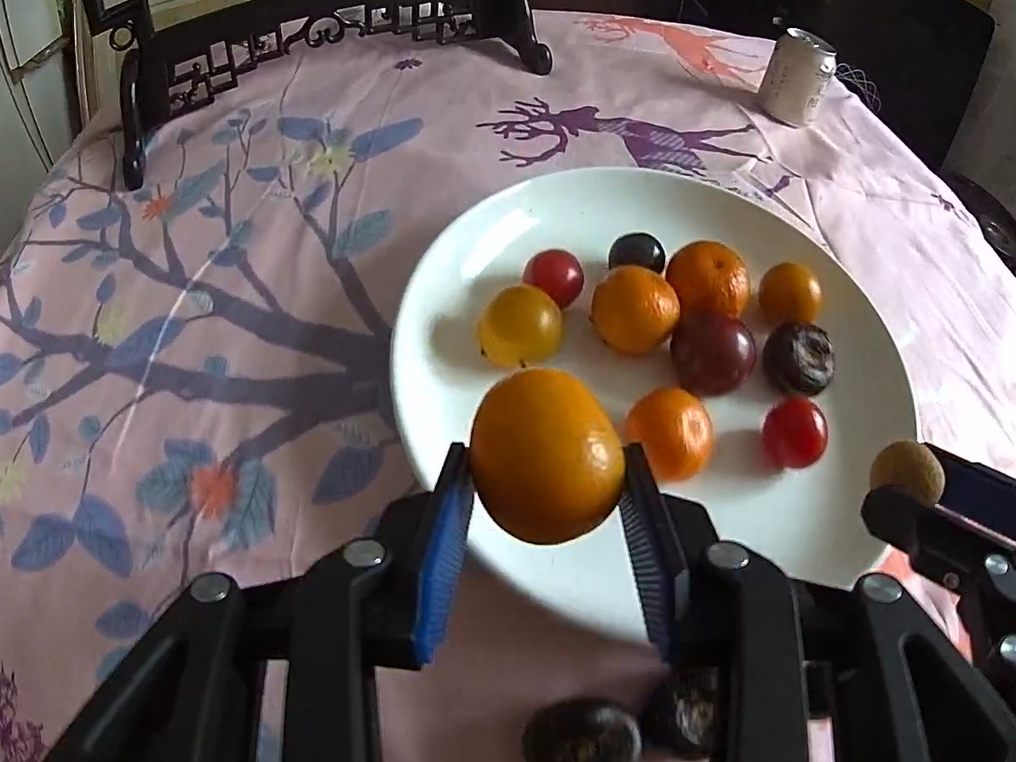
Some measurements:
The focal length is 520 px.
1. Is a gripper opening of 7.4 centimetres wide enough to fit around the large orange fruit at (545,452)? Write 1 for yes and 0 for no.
1
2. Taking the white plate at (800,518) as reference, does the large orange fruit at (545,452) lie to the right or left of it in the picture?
left
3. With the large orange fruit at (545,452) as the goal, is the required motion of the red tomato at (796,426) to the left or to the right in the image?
left
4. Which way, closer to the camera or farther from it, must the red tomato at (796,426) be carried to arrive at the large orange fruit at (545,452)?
closer
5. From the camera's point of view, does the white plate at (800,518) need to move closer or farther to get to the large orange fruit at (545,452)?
closer
